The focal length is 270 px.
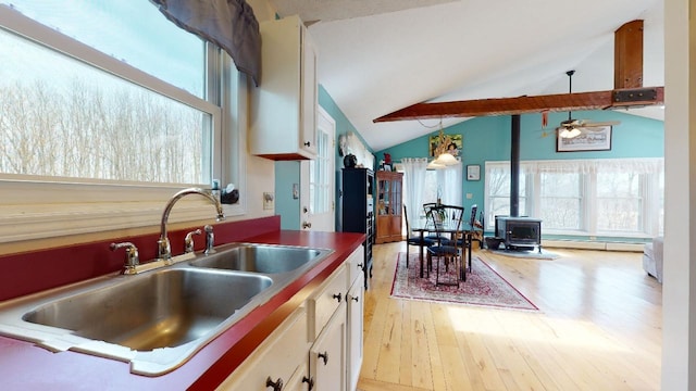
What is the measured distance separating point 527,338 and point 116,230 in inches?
105

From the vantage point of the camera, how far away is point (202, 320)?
2.66 ft

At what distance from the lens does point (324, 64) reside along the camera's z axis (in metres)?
2.34

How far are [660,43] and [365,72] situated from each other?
3.92m

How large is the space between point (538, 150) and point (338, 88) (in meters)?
5.11

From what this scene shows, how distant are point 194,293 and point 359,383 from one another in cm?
122

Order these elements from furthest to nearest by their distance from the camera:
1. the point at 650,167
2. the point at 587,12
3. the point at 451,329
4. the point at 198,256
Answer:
the point at 650,167 > the point at 587,12 > the point at 451,329 > the point at 198,256

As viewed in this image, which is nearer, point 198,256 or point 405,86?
point 198,256

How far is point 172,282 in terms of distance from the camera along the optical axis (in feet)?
2.69

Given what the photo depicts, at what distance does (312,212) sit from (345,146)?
1.38 meters

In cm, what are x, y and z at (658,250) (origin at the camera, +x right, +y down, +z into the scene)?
(394, 70, 339)

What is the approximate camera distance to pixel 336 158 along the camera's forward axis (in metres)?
3.50

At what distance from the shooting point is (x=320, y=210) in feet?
9.54

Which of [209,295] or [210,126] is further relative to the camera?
[210,126]

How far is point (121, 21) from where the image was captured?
2.95 ft

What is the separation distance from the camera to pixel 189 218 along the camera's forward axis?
1.06m

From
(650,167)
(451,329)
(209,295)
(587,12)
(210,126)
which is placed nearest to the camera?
(209,295)

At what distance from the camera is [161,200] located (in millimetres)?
1002

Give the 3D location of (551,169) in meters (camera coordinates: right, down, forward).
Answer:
(4.33, -0.54, 5.67)

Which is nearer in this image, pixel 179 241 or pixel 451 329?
pixel 179 241

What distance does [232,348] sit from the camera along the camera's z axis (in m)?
0.41

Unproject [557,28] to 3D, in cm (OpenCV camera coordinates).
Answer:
(227, -181, 290)

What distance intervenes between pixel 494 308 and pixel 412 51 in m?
2.62
